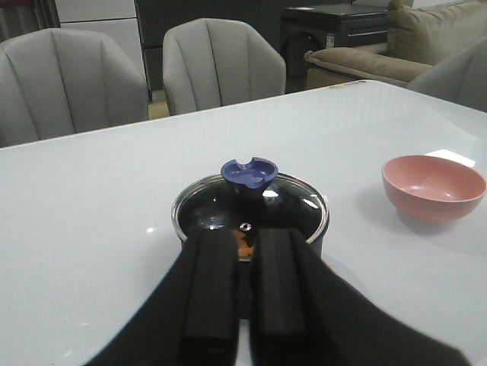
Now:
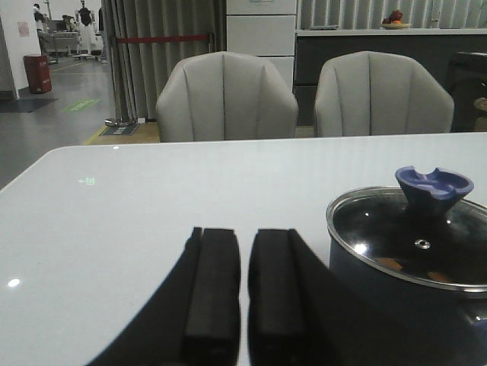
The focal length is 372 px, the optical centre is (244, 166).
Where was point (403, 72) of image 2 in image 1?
[240, 38]
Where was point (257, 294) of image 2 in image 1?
on the gripper
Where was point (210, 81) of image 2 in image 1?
[42, 63]
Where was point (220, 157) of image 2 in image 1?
[68, 156]
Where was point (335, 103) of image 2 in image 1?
[182, 74]
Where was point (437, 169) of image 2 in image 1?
[253, 159]
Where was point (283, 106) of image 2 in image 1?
[131, 82]
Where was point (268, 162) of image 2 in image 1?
[122, 153]
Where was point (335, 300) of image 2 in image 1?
on the gripper
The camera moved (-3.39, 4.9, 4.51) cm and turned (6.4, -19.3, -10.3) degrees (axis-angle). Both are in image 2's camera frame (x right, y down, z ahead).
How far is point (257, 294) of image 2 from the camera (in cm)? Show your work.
Same point in image 1: it moves with the camera, so can't triangulate
Depth ≈ 8.9 cm
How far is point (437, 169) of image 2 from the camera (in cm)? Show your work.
Same point in image 1: (253, 159)
Lens distortion: small
Without the rotation = (253, 159) rotated by (-6.4, 19.3, 10.3) degrees = (382, 216)
Shift in x = 382 − 437 = -55 px
Pixels from centre = 382 − 244 = 138 px
Depth = (focal length × move right − pixels from centre × move ahead) ÷ shift = (372 × (-3.39) − 138 × 4.51) ÷ (-55) = (-1261.08 − 622.38) ÷ (-55) = -1883.46 ÷ (-55) = 34.2 cm
